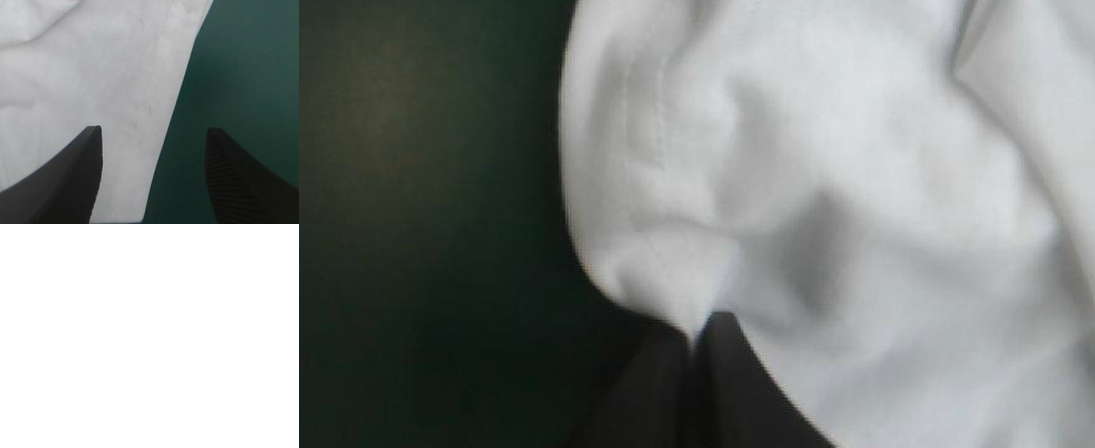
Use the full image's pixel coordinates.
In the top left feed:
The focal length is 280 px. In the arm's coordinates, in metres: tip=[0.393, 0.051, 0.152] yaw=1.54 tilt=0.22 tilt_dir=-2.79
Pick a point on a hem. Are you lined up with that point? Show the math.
Hem: pixel (163, 62)
Where the gripper would land: (161, 104)
Offset right in the image ≈ 0.001 m
Offset up in the image ≈ 0.028 m
Image right, in the arm's axes = (cos(yaw), sin(yaw)) = (cos(1.54), sin(1.54)) = (0.031, 1.000)
Image up, in the arm's axes = (-sin(yaw), cos(yaw)) = (-1.000, 0.031)
Move = offset right × image right + offset up × image up = 0.001 × (0.031, 1.000) + 0.028 × (-1.000, 0.031) = (-0.028, 0.002) m
Target = tip + move = (0.393, 0.051) + (-0.028, 0.002) = (0.365, 0.053) m
Length of the move = √((-0.028)² + 0.002²) = 0.028 m
Lined up (within 0.02 m)? 0.028 ≥ 0.02, so no
